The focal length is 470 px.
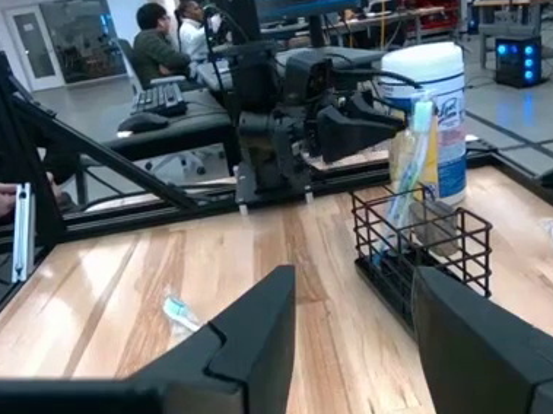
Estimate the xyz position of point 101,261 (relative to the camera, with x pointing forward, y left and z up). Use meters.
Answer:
(0.689, 0.247, -0.078)

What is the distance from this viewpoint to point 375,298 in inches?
19.33

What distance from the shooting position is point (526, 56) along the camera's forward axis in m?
4.351

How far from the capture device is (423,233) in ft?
1.571

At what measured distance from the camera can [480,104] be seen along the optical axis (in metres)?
4.260

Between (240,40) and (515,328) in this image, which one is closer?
(515,328)

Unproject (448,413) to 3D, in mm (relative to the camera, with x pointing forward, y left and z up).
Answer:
(82, -31, -37)

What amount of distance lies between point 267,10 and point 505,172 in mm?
836

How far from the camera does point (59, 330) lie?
0.548 m

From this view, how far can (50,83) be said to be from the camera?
4.787 meters

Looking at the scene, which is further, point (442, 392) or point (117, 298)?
point (117, 298)

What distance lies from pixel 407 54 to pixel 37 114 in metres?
0.532

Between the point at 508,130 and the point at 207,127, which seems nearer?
the point at 207,127

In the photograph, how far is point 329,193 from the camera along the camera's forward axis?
2.520 feet

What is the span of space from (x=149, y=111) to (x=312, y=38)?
643 mm

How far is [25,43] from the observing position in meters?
4.652

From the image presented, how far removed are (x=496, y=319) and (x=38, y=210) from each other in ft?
2.587
